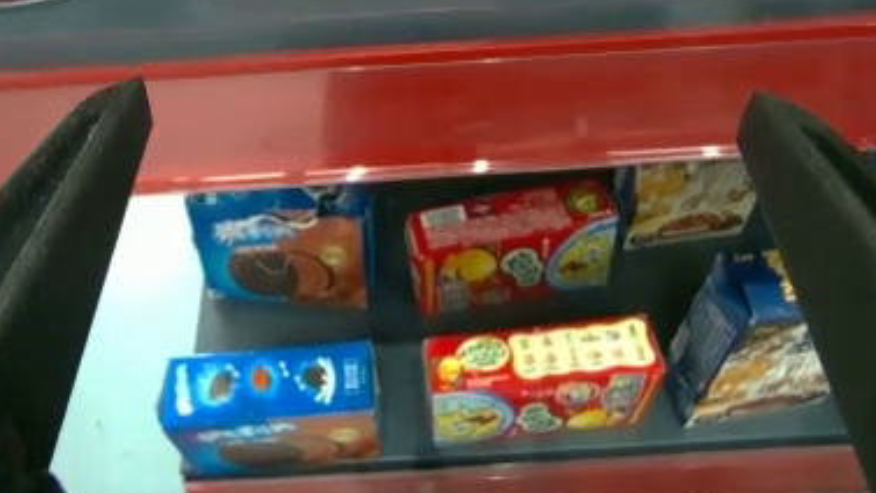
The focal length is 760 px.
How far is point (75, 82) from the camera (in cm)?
20.5
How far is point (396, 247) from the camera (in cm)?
58.0
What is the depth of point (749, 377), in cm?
45.7
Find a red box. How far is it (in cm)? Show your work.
Position in the image: (510, 247)
Edge pixels: (412, 263), (614, 228)
Size in the image = sqrt((614 - 412)**2 + (263 - 228)**2) = 205 px
Real size ~ 14.1 cm
Depth = focal length * real size / size in the image = 760 * 14.1 / 205 = 52.3 cm
